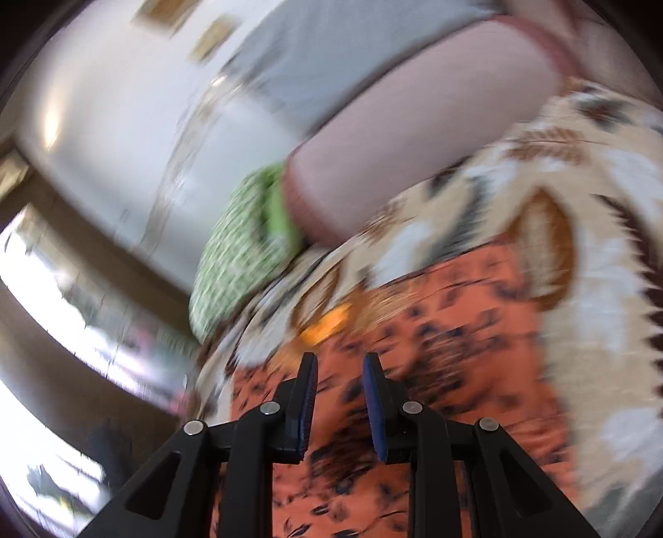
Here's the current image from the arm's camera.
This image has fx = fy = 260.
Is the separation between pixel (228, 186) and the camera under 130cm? yes
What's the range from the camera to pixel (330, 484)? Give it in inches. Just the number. 8.0
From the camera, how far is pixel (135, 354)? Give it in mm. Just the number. 846
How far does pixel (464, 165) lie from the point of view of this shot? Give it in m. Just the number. 0.342
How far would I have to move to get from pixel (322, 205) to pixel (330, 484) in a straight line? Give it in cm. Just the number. 49.5
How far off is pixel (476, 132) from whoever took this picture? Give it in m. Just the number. 0.341
